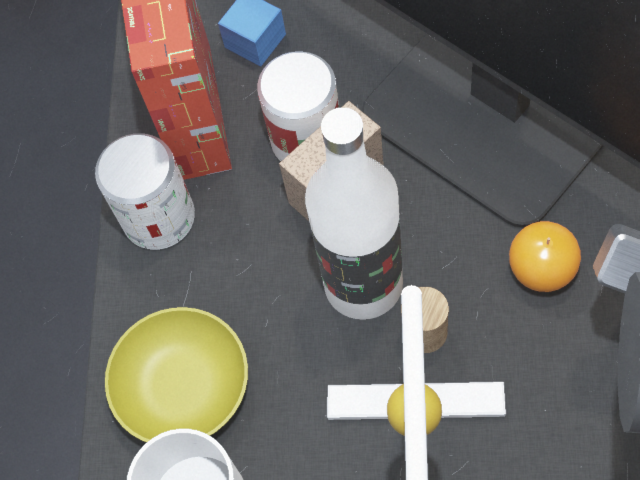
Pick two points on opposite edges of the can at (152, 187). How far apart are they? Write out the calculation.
Physical size ≈ 7.1 cm
Edge pixels: (111, 208), (180, 174)
Size in the image = √((180 - 111)² + (208 - 174)²) = 77 px
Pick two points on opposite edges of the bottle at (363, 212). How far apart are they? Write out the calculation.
Physical size ≈ 7.3 cm
Edge pixels: (309, 217), (398, 209)
Size in the image = √((398 - 309)² + (217 - 209)²) = 89 px
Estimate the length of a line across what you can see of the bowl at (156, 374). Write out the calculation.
Physical size ≈ 13.2 cm
Edge pixels: (105, 380), (247, 366)
Size in the image = √((247 - 105)² + (380 - 366)²) = 143 px
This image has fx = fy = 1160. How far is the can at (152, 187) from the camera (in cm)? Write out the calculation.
Distance = focal length × physical size / size in the image = 1160 × 7.1 / 77 = 107.0 cm
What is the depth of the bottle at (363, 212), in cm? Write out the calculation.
Distance = focal length × physical size / size in the image = 1160 × 7.3 / 89 = 95.1 cm
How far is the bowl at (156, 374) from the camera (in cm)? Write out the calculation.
Distance = focal length × physical size / size in the image = 1160 × 13.2 / 143 = 107.1 cm
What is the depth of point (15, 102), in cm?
220.8
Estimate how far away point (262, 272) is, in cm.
112.5
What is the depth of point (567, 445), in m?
1.03
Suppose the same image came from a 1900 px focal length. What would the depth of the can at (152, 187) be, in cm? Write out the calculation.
Distance = focal length × physical size / size in the image = 1900 × 7.1 / 77 = 175.2 cm
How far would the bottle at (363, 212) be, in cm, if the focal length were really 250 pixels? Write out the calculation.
Distance = focal length × physical size / size in the image = 250 × 7.3 / 89 = 20.5 cm
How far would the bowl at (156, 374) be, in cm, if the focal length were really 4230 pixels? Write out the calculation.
Distance = focal length × physical size / size in the image = 4230 × 13.2 / 143 = 390.5 cm
